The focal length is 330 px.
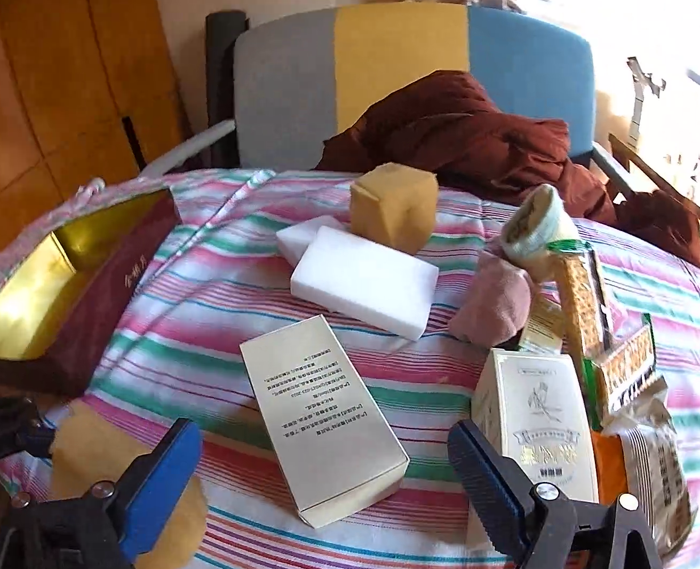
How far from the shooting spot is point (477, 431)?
97 millimetres

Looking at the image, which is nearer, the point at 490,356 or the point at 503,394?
the point at 503,394

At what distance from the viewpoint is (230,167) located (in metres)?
1.147

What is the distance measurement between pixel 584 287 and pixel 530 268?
1.70 inches

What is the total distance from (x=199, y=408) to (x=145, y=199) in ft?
1.035

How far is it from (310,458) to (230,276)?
0.208 meters

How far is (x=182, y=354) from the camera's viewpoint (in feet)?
0.735

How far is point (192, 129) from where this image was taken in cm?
137.3

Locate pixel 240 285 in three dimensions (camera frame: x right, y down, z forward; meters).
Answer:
(-0.096, 0.000, 0.280)

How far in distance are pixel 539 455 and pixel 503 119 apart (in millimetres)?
332

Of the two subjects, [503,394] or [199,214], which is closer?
[503,394]

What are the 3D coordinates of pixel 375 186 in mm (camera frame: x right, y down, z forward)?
(21, -80, 257)

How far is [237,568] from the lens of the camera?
113 millimetres

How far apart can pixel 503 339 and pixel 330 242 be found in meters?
0.139

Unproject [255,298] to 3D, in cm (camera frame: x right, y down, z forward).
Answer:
(-7.9, 1.1, 26.9)

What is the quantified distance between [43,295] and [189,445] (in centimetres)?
48.8

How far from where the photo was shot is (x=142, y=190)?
1.741 ft

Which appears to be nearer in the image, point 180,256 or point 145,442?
point 145,442

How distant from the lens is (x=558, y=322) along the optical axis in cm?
19.6

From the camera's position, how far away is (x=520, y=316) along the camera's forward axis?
19.1 centimetres

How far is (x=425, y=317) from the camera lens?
216 mm

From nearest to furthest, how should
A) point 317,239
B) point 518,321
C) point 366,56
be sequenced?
point 518,321
point 317,239
point 366,56

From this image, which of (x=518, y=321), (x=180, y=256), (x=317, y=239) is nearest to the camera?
(x=518, y=321)
